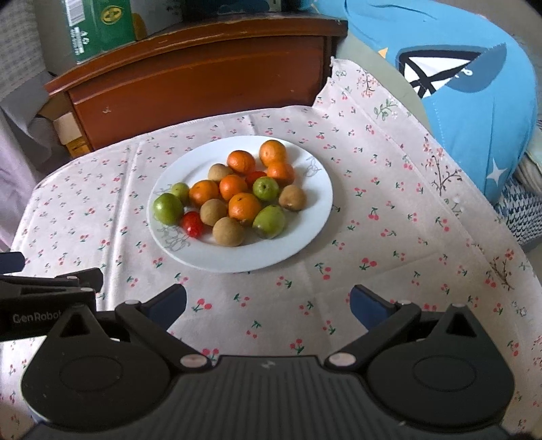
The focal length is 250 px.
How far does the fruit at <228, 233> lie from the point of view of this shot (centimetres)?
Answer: ~22.5 centimetres.
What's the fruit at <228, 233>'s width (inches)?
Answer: ~1.2 inches.
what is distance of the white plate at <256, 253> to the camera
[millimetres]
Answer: ~227 millimetres.
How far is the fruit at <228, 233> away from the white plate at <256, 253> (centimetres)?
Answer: ~3.1 centimetres.
